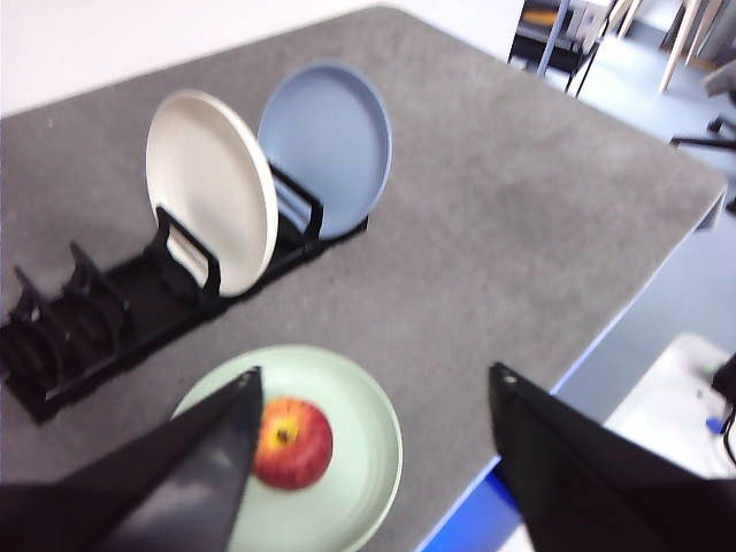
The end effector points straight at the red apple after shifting 64 mm to the left and 192 mm down.
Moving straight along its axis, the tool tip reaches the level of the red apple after 227 mm.
